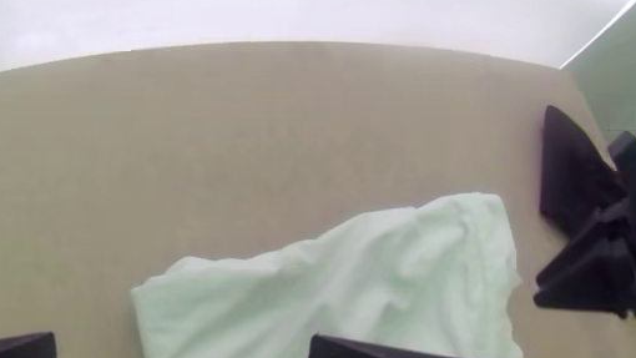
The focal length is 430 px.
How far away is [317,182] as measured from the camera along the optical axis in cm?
38.1

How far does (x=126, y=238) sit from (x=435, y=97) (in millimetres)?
383

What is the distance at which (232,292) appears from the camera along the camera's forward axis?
0.27m

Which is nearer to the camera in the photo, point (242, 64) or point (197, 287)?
point (197, 287)

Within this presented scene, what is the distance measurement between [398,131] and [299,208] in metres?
0.15

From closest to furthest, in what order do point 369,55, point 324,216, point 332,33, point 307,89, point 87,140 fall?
point 87,140
point 324,216
point 307,89
point 369,55
point 332,33

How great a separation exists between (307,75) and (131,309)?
11.12 inches

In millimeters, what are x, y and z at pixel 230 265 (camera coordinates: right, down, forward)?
(-58, 57, 277)

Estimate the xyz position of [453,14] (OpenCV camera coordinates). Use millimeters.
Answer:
(241, -271, 660)

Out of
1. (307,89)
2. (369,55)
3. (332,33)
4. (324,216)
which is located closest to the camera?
(324,216)

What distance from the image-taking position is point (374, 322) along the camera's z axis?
0.29 meters

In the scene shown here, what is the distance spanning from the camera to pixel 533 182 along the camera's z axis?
1.727 feet

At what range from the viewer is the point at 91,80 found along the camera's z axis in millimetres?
337

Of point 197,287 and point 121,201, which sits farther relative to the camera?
point 121,201

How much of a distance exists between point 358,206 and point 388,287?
0.10m

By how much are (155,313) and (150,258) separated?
5.3 cm

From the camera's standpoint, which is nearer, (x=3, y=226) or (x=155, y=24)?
(x=3, y=226)

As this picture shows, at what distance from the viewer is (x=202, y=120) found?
0.36m

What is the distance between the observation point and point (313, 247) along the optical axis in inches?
11.86

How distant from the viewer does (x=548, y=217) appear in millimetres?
508

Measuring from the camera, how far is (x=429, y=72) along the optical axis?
52.1 centimetres

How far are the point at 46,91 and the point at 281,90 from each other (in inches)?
8.55

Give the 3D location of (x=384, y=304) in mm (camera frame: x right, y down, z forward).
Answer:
(51, 88, 301)
